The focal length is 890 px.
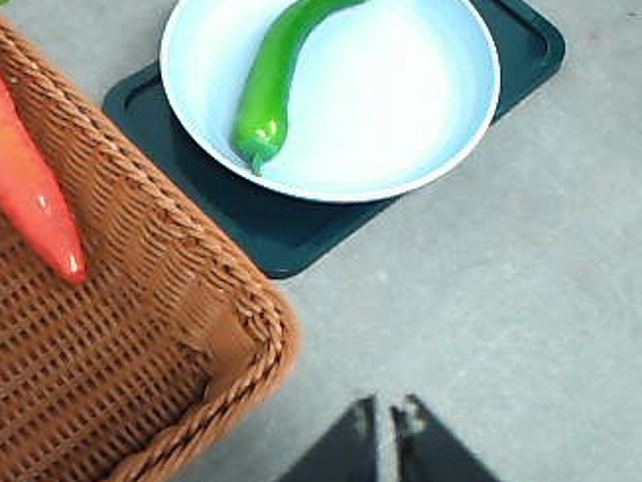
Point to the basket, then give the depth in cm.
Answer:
[121,423], 43.3 cm

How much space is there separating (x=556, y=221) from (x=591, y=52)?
0.142 m

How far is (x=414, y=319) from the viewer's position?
48.1cm

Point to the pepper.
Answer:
(268, 91)

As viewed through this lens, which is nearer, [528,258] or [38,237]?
[38,237]

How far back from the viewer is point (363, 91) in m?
0.556

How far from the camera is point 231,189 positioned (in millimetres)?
515

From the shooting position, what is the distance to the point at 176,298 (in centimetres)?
45.0

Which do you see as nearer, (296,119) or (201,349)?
(201,349)

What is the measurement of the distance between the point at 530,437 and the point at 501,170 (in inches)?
6.56

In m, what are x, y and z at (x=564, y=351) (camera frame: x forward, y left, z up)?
(0.474, -0.131, -0.060)

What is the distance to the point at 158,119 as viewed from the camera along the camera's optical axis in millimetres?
539

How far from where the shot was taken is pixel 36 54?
0.483 meters

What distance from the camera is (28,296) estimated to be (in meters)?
0.465

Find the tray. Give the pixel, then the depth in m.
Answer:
(258, 221), 0.505 m

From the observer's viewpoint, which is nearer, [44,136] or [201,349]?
[201,349]

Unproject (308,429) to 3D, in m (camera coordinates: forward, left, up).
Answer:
(0.447, 0.006, -0.095)

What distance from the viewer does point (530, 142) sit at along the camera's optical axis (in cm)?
54.5

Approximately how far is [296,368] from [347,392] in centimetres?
2.9

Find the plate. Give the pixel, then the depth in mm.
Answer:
(424, 117), 548 mm

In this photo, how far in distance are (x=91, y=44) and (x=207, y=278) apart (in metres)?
0.216
